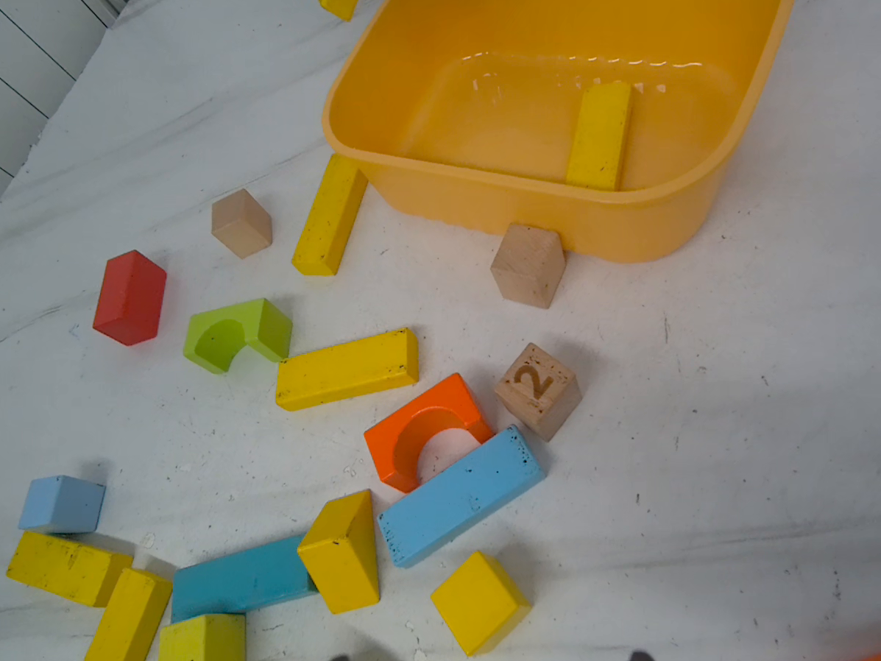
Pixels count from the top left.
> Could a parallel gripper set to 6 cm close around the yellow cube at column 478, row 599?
Yes.
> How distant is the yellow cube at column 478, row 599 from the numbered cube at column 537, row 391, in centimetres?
9.3 cm.
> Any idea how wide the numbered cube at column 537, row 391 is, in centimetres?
3.7 cm.
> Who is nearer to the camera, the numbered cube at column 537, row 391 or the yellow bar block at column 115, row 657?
The numbered cube.
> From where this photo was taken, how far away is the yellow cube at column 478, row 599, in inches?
8.5 in.
